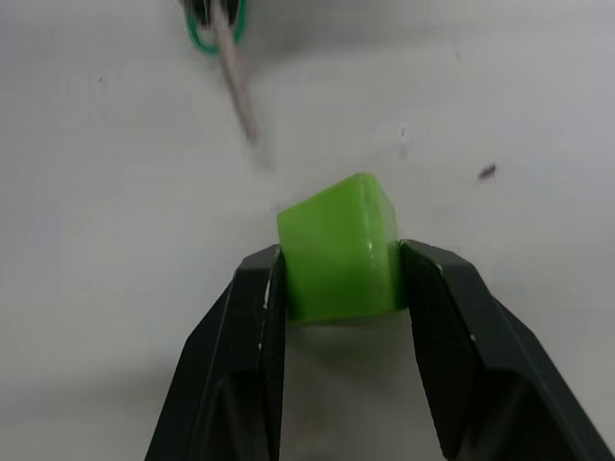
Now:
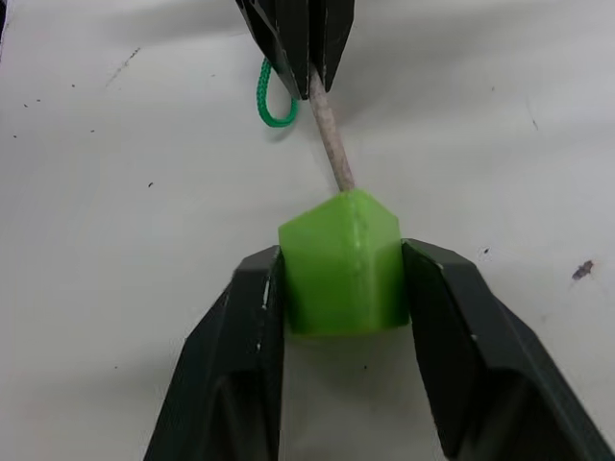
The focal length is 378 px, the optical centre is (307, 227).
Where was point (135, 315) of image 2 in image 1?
[93, 175]
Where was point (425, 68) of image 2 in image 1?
out of view
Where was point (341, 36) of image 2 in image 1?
out of view
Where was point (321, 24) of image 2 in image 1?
out of view
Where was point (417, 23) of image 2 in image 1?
out of view
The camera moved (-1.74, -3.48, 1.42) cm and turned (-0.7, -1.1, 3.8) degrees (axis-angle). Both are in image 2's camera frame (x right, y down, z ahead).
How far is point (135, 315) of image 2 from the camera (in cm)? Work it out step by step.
Same point in image 1: (93, 175)
Lens distortion: small
Corrected for the turn = (93, 175) rotated by (0.7, 1.1, -3.8) degrees = (99, 185)
Disparity in y = 185 - 315 = -130 px
Pixels from centre = 185 - 227 = -42 px
Depth = (focal length * move down - pixels from centre * move ahead) / disparity = (378 * (-3.48) - (-42) * 1.42) / (-130) = (-1315.44 - (-59.64)) / (-130) = -1255.8 / (-130) = 9.7 cm
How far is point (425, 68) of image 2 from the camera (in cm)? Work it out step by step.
Same point in image 1: out of view, so can't triangulate
Estimated depth ≈ 11.9 cm
